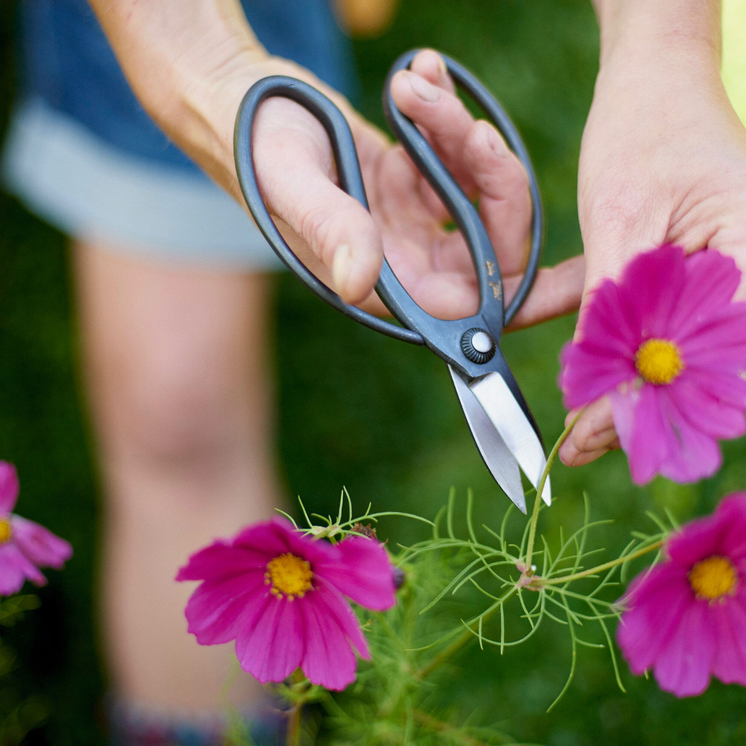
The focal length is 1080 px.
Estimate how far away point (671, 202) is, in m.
0.444
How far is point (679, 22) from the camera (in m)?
0.476
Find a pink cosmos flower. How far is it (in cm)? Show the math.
Location: (672, 360)
Endpoints: (647, 481), (683, 250)
Size in pixels = √((683 − 647)² + (481 − 250)²) = 234 px
Actual size ≈ 7.8 cm
Depth = focal length × actual size ÷ size in pixels = 1080 × 7.8 ÷ 234 = 36.0 cm
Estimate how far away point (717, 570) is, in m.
0.372
